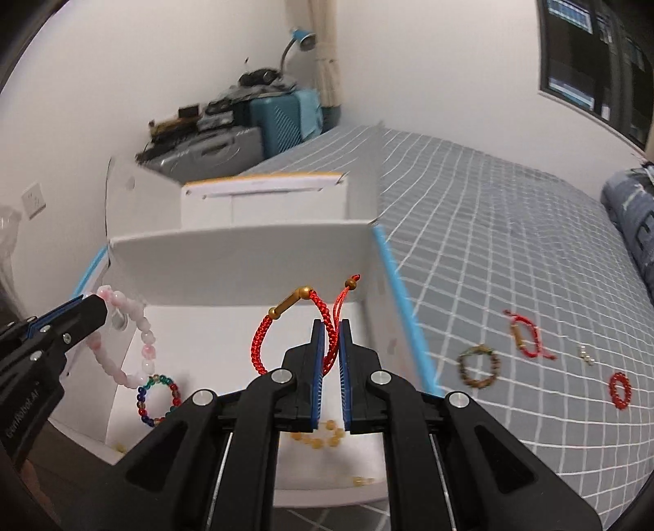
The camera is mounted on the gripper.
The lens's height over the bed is 24.6 cm.
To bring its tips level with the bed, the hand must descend 13.7 cm.
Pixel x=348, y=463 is 0.0 cm above the bed.
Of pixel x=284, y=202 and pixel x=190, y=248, pixel x=284, y=202 is lower.
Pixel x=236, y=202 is 5.1 cm above the bed.
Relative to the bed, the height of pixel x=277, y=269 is 6.7 cm.
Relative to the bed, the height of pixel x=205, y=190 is 7.8 cm.
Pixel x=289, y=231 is 11.6 cm above the bed.
